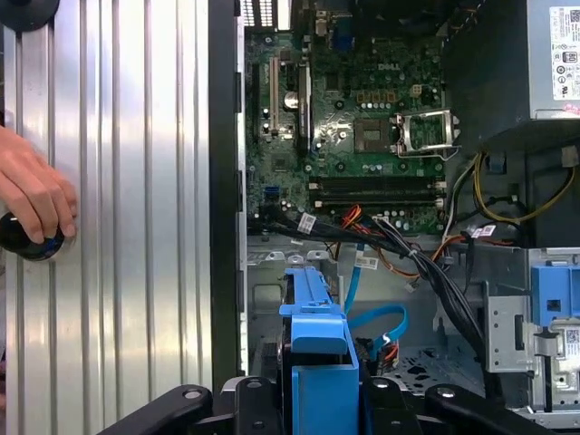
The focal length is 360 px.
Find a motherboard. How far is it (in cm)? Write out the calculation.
Position in the image: (327, 94)
Edge pixels: (344, 18), (346, 210)
Span in the image = sqrt((346 - 344)^2 + (210 - 18)^2) = 192 px
True span: about 21.5 cm
Depth = focal length * true span / span in the image = 360 * 21.5 / 192 = 40.3 cm
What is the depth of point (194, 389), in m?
0.109
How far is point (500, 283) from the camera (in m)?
0.324
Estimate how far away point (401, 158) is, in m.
0.432
